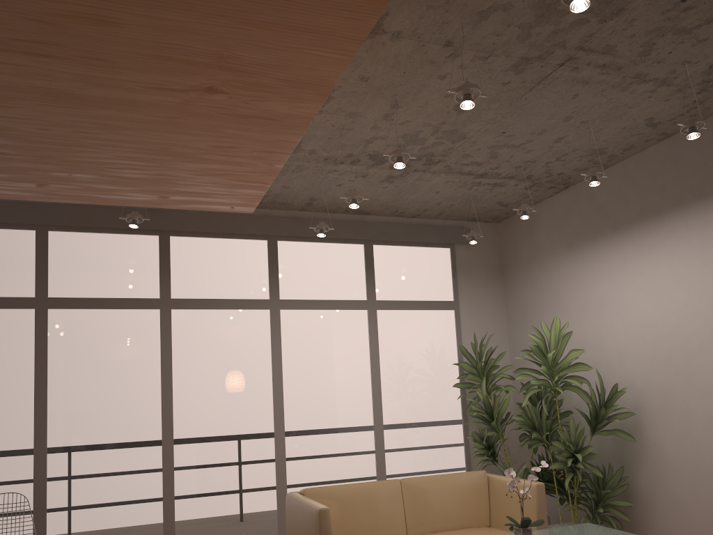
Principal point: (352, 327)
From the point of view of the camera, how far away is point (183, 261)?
573 cm

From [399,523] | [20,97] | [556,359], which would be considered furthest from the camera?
[556,359]

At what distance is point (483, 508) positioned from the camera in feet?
16.6

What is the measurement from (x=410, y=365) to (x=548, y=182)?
2.23 metres

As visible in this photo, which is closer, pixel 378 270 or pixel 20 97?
pixel 20 97

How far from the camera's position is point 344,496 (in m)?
4.70

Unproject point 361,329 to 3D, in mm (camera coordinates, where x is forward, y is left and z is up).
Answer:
(6265, -99, -27)

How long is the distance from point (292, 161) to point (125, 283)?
1912mm

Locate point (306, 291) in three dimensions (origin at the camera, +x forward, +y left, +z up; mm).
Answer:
(6110, 450, 355)

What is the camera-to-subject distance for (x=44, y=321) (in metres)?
5.26

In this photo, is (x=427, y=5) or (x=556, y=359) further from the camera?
(x=556, y=359)

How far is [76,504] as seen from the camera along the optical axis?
17.0 feet

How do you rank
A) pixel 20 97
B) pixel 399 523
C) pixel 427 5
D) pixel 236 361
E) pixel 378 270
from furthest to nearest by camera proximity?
pixel 378 270, pixel 236 361, pixel 399 523, pixel 427 5, pixel 20 97

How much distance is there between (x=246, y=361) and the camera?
5.82m

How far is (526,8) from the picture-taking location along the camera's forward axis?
3103mm

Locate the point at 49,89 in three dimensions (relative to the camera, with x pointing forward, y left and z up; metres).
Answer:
(2.16, 1.06, 0.83)

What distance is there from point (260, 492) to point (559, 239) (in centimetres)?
376

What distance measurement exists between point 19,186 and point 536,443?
13.7 feet

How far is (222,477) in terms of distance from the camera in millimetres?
5602

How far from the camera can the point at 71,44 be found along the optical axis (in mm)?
1902

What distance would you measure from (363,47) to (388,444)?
12.9ft

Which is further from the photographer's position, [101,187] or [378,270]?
[378,270]

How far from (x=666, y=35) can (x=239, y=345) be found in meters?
4.11
